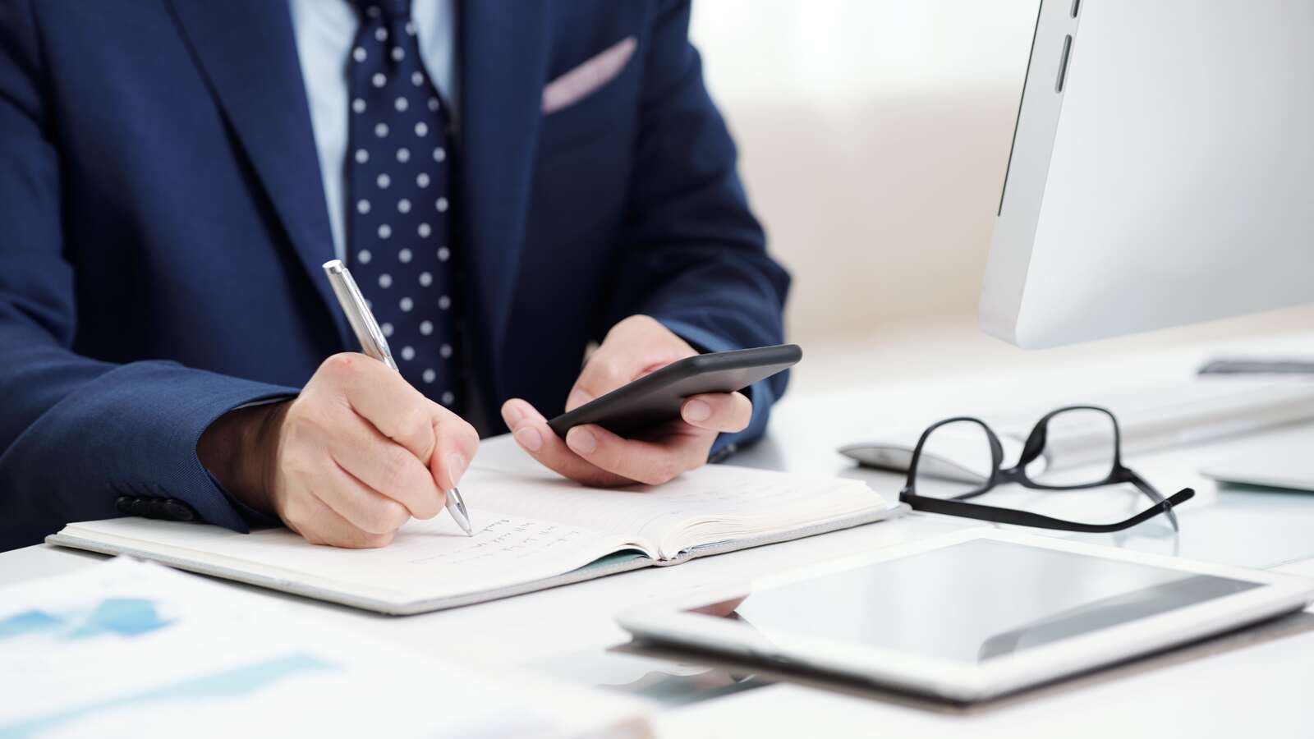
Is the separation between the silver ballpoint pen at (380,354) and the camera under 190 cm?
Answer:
yes
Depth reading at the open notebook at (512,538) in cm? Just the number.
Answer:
75.7
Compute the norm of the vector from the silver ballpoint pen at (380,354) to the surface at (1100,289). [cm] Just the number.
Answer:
32.9
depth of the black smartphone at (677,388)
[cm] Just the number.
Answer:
80.8
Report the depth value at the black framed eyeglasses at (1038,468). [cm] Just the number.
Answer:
93.5
